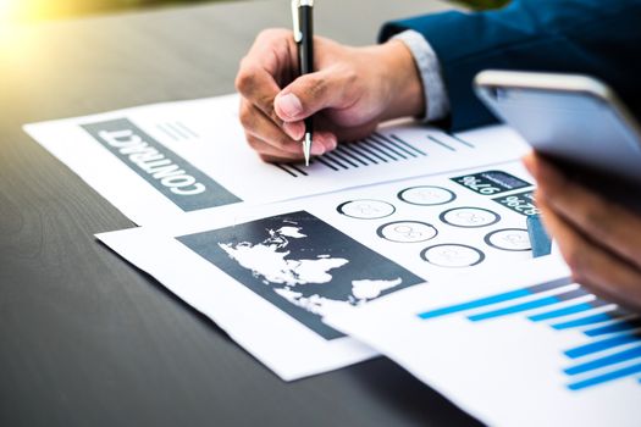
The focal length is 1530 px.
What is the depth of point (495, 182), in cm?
80.8
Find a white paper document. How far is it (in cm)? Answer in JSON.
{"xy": [230, 168], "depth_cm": 83.3}
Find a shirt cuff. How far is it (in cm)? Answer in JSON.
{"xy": [427, 75], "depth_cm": 90.1}
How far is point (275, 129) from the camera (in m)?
0.833
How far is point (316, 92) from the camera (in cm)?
82.4
